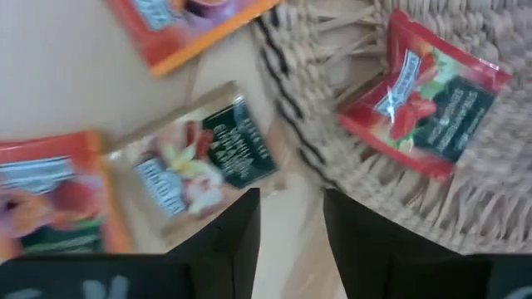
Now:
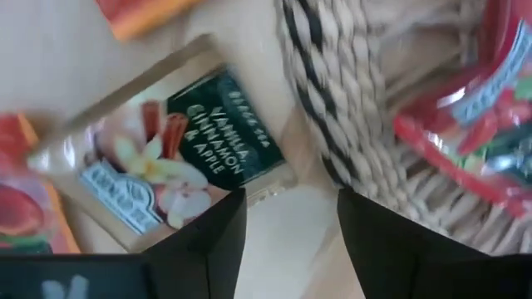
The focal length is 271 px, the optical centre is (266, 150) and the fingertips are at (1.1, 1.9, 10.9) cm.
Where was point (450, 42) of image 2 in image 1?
[374, 65]
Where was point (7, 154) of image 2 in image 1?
[79, 157]
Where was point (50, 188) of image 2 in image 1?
[106, 181]
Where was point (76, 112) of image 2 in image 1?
[134, 127]
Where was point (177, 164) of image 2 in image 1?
[203, 164]
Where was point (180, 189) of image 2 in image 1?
[203, 184]
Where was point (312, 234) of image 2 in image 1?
[296, 213]
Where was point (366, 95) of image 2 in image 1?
[322, 103]
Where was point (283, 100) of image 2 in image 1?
[266, 112]
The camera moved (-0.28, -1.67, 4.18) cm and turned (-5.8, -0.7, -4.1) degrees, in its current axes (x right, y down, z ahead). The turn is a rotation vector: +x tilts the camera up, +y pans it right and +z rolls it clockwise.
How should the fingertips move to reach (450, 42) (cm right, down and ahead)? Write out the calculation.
Match in image 1: (374, 65)
Lens distortion: small
Corrected for the turn = (374, 65) rotated by (5.8, 0.7, 4.1) degrees = (389, 42)
Disparity in x = 389 − 450 = -61 px
Pixels from centre = 389 − 266 = 123 px
Depth = (focal length × move right − pixels from centre × move ahead) / disparity = (271 × (-0.28) − 123 × 4.18) / (-61) = (-75.88 − 514.14) / (-61) = -590.02 / (-61) = 9.7 cm
Right of the camera = (x − centre x) × depth / focal length = (450 − 266) × 9.7 / 271 = 6.6 cm
Down from the camera = (y − centre y) × depth / focal length = (42 − 150) × 9.7 / 271 = -3.9 cm
Offset = (right, down, depth) − fingertips = (6.6, -3.9, 9.7) − (1.1, 1.9, 10.9) = (5.5, -5.8, -1.2) cm
Would the fingertips close on that exact spot? no
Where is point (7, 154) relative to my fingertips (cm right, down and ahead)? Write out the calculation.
Match in image 1: (79, 157)
Lens distortion: small
Corrected for the turn = (79, 157) rotated by (5.8, 0.7, 4.1) degrees = (84, 116)
Disparity in x = 84 − 7 = 77 px
Pixels from centre = 84 − 266 = -182 px
Depth = (focal length × move right − pixels from centre × move ahead) / disparity = (271 × (-0.28) − (-182) × 4.18) / 77 = (-75.88 − (-760.76)) / 77 = 684.88 / 77 = 8.9 cm
Right of the camera = (x − centre x) × depth / focal length = (7 − 266) × 8.9 / 271 = -8.5 cm
Down from the camera = (y − centre y) × depth / focal length = (154 − 150) × 8.9 / 271 = 0.1 cm
Offset = (right, down, depth) − fingertips = (-8.5, 0.1, 8.9) − (1.1, 1.9, 10.9) = (-9.6, -1.8, -2.0) cm
Would the fingertips close on that exact spot? no
